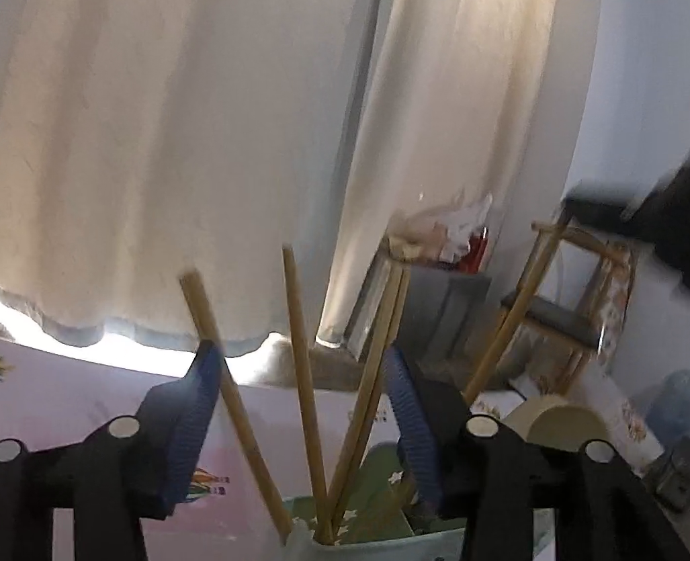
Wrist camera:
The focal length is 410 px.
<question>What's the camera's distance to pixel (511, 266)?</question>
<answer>about 5.8 ft</answer>
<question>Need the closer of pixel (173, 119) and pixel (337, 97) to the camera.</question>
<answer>pixel (173, 119)</answer>
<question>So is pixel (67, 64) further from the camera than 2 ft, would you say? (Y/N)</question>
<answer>Y</answer>
